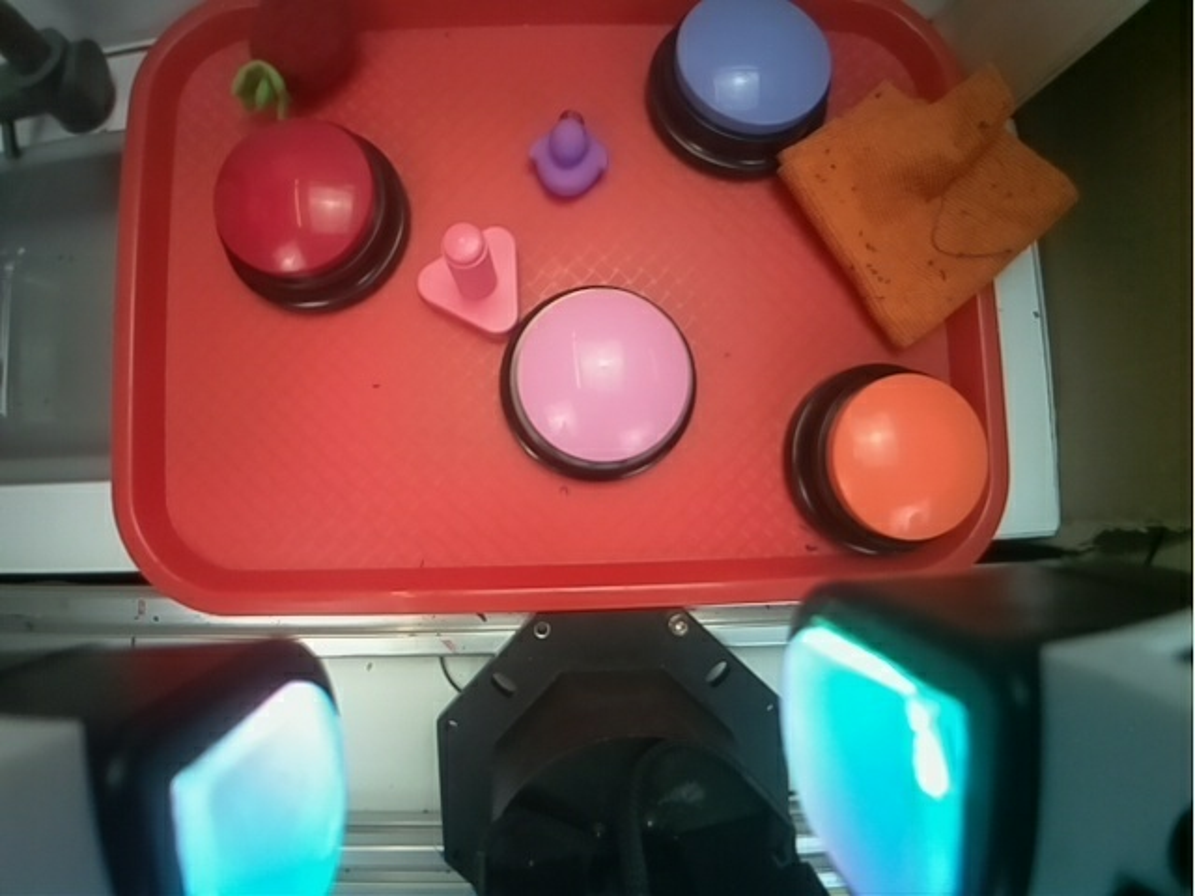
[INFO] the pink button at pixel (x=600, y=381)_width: 0.078 m
